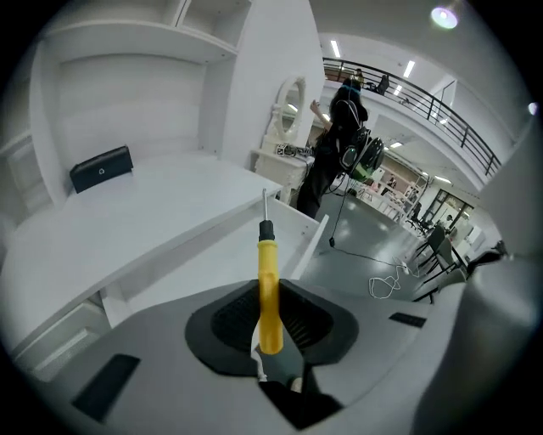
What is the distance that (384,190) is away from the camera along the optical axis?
3.472 metres

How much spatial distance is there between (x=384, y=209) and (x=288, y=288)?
15.834 feet

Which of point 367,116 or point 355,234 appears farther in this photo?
point 355,234

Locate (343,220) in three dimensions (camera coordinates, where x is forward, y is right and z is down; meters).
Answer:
(2.046, 1.241, 0.063)

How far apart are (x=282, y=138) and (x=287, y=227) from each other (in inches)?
46.40

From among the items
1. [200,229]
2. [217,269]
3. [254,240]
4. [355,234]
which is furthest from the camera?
[355,234]

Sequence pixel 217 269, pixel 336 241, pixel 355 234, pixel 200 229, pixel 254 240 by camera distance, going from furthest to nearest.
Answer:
pixel 355 234 > pixel 336 241 > pixel 254 240 > pixel 217 269 > pixel 200 229

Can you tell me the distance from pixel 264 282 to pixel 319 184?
1.166m

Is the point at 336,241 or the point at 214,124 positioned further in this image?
the point at 336,241

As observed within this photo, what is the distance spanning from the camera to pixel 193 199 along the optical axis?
29.6 cm

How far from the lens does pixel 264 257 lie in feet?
0.371

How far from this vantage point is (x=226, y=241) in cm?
37.8

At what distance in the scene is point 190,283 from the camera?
0.252 meters

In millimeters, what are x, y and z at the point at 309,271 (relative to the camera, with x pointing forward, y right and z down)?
(1096, 346, 502)

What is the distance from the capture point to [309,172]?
1143mm

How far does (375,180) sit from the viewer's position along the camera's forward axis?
11.649 feet

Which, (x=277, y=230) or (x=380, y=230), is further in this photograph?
(x=380, y=230)

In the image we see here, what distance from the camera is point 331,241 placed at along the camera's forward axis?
1326 mm

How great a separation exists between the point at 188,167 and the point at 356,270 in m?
1.686

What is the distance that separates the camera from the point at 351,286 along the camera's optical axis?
1.029m

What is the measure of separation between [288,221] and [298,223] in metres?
0.036

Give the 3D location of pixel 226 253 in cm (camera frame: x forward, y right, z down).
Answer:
(34.4, -12.9, 10.5)

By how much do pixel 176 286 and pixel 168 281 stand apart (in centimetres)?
2.7
